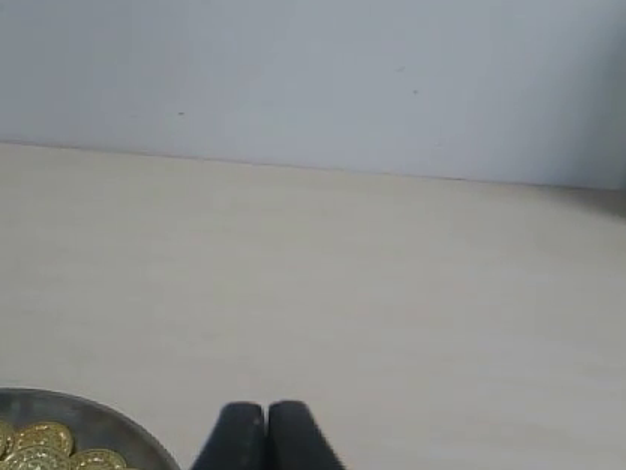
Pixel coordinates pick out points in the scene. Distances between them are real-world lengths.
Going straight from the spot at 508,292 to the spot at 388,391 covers 0.156 m.
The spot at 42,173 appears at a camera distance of 0.634 m.
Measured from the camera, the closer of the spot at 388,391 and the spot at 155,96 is the spot at 388,391.
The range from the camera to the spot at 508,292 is 0.546 m.
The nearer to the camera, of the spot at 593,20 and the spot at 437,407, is the spot at 437,407.
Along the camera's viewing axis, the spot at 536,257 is 0.595 m out.
